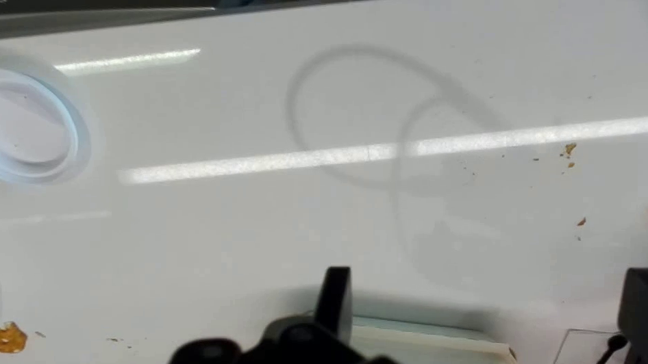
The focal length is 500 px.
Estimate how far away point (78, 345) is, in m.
0.521
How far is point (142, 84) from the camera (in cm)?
38.6
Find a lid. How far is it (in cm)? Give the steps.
Location: (12, 130)
Edges: (13, 71), (13, 181)
Span in the image = 181 - 71 = 110 px
Actual span ≈ 9.0 cm
Depth = focal length · actual span / span in the image = 500 · 9.0 / 110 = 40.9 cm
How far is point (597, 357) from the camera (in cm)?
55.6
